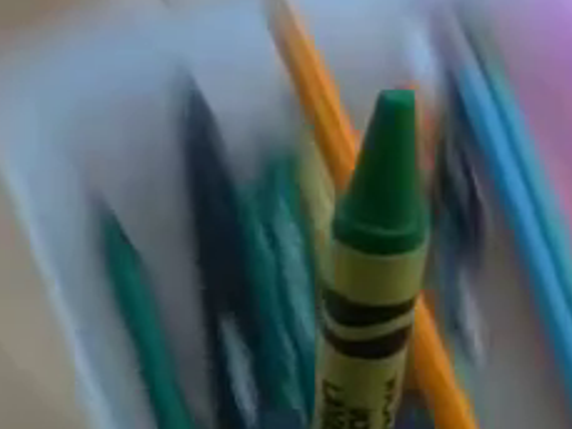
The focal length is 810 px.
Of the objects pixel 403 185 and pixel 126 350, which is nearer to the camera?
pixel 403 185

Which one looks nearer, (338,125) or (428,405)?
(428,405)

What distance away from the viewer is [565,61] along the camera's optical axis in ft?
0.715

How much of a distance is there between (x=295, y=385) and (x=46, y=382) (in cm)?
6.0

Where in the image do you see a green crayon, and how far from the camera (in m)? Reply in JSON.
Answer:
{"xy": [360, 350], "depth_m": 0.073}

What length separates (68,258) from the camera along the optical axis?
0.197 metres

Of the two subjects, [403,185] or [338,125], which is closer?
[403,185]

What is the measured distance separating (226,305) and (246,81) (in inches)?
2.30

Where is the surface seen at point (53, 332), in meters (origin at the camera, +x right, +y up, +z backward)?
(-0.056, -0.029, -0.192)

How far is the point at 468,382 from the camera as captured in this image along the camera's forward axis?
0.182 meters

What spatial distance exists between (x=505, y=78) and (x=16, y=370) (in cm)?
13.7

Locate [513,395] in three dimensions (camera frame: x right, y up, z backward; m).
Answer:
(0.052, -0.041, -0.184)

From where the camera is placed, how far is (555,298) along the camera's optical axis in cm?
18.3

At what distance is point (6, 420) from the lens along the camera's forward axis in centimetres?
18.6

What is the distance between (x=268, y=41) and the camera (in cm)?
21.6

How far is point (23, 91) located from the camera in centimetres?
20.9

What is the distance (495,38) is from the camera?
0.218m

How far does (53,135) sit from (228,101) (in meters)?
0.045
